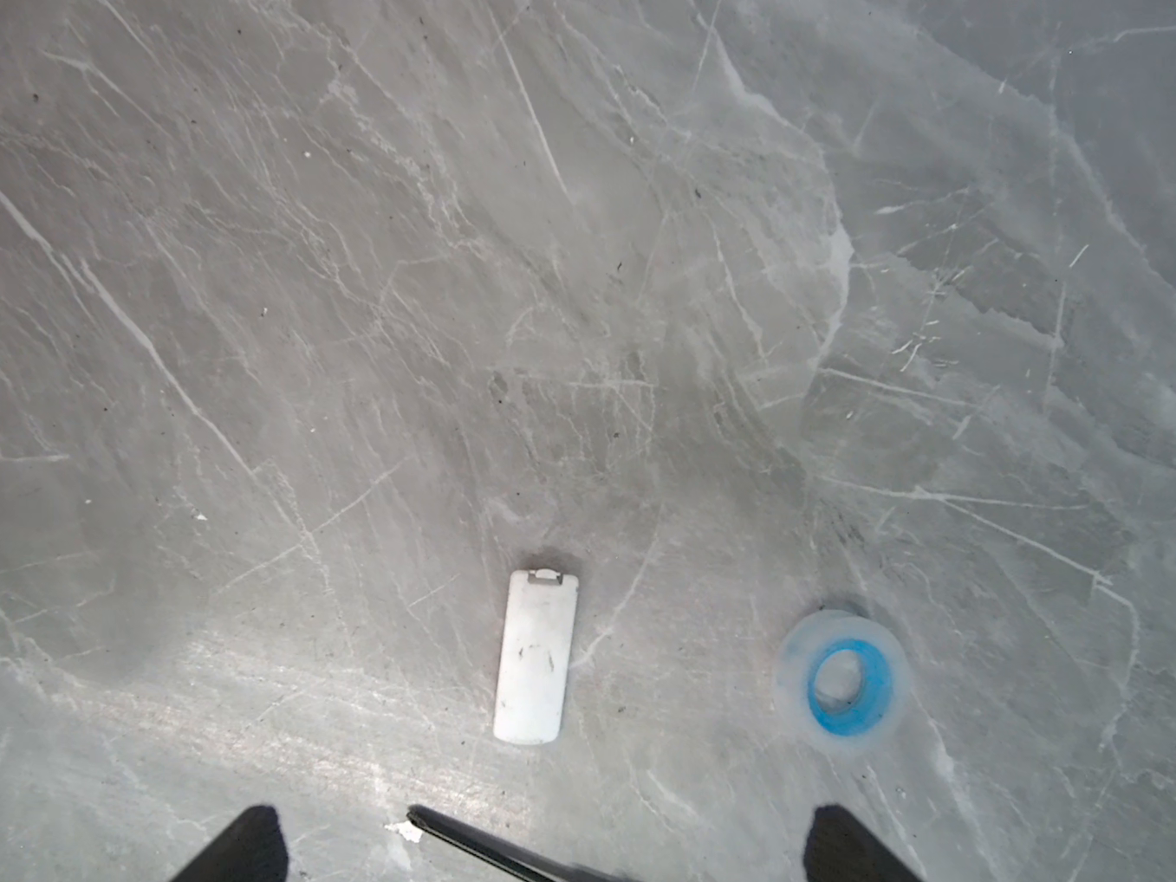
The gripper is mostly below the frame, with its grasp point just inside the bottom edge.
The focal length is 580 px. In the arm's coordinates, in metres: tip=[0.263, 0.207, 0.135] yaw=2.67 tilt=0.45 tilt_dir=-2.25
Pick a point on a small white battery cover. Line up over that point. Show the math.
Small white battery cover: pixel (542, 600)
Spot straight below the gripper: (515, 644)
Error right in the picture ≈ 0.009 m
Error up in the picture ≈ 0.015 m
Picture right, in the arm's axes = (cos(yaw), sin(yaw)) = (cos(2.67), sin(2.67)) = (-0.891, 0.454)
Picture up, in the arm's axes = (-sin(yaw), cos(yaw)) = (-0.454, -0.891)
Move = error right · picture right + error up · picture up = 0.009 · (-0.891, 0.454) + 0.015 · (-0.454, -0.891) = (-0.015, -0.009) m
New position = tip + move = (0.263, 0.207) + (-0.015, -0.009) = (0.248, 0.198) m
Distance to move = √((-0.015)² + (-0.009)²) = 0.017 m
Lined up before the move (within 0.02 m)? 0.017 < 0.02, so yes
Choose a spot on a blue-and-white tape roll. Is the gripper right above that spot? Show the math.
Blue-and-white tape roll: pixel (842, 665)
Spot straight below the gripper: (515, 644)
Error right in the picture ≈ 0.125 m
Error up in the picture ≈ -0.012 m
Picture right, in the arm's axes = (cos(yaw), sin(yaw)) = (cos(2.67), sin(2.67)) = (-0.891, 0.454)
Picture up, in the arm's axes = (-sin(yaw), cos(yaw)) = (-0.454, -0.891)
Move = error right · picture right + error up · picture up = 0.125 · (-0.891, 0.454) + (-0.012) · (-0.454, -0.891) = (-0.106, 0.067) m
New position = tip + move = (0.263, 0.207) + (-0.106, 0.067) = (0.157, 0.274) m
Distance to move = √((-0.106)² + 0.067²) = 0.125 m
Lined up (within 0.02 m)? 0.125 ≥ 0.02, so no
